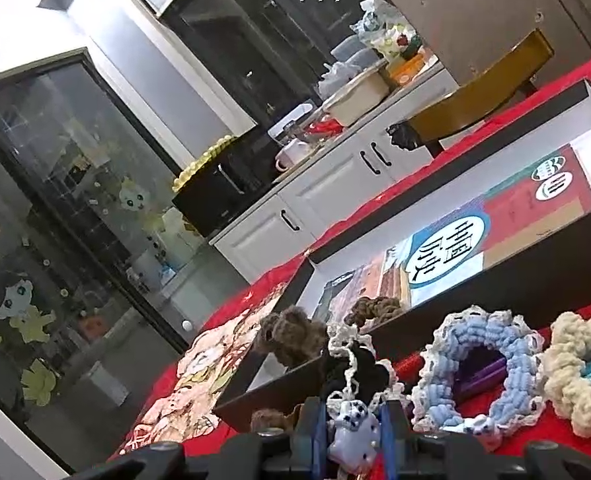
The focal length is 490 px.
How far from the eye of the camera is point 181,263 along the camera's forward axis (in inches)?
96.08

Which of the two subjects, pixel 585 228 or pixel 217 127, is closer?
pixel 585 228

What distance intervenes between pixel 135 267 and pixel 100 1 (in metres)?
1.555

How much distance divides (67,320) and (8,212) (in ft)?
1.714

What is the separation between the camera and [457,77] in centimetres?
134.4

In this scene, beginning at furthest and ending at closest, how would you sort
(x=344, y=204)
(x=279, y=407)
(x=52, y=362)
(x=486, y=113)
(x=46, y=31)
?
(x=46, y=31) > (x=344, y=204) > (x=52, y=362) > (x=486, y=113) > (x=279, y=407)

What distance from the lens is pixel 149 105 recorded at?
2.615 meters

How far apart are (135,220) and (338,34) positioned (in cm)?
129.9

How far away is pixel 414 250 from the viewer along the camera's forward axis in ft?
1.309

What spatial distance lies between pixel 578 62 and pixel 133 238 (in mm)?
1958

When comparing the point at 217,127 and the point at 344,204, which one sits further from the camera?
the point at 217,127

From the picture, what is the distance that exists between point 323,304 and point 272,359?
0.080m

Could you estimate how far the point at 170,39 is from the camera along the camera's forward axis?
94.83 inches

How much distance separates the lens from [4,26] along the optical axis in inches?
82.67

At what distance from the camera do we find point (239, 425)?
13.07 inches

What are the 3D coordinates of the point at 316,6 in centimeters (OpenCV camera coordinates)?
(7.3, -112.0, 216.9)

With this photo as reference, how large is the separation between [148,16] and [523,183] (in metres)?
2.537

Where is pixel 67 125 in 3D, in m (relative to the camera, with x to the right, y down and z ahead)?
(-1.157, -0.594, 2.262)

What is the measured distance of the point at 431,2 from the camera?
1.258 metres

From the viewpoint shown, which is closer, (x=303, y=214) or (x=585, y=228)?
(x=585, y=228)

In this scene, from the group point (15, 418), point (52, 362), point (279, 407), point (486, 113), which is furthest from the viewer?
point (52, 362)

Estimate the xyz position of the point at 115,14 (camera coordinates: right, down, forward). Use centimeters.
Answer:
(-102.6, -127.0, 243.0)

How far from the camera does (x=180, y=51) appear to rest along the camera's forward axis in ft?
7.959
